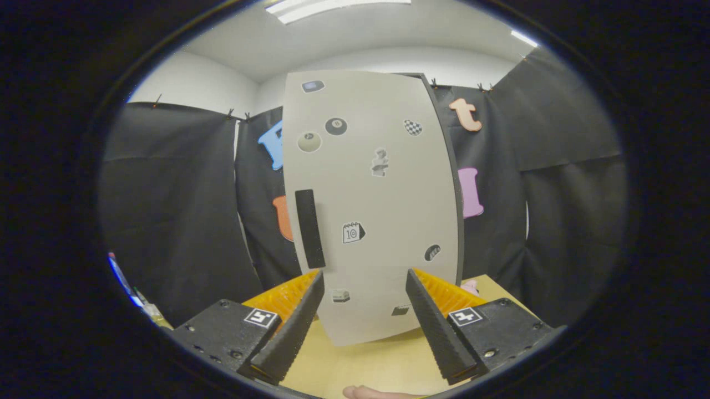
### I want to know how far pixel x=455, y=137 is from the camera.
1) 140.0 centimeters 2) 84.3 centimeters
2

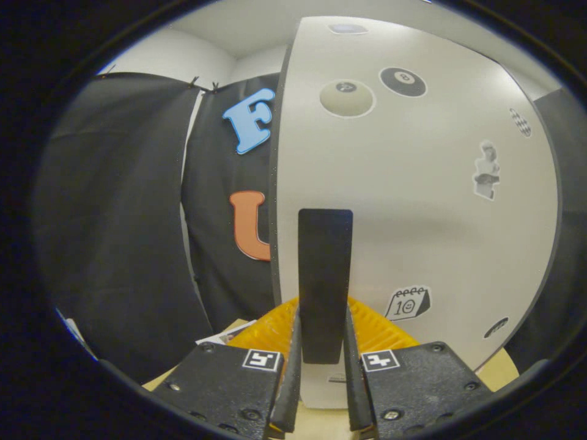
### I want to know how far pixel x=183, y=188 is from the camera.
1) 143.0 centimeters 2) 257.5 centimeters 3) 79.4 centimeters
3

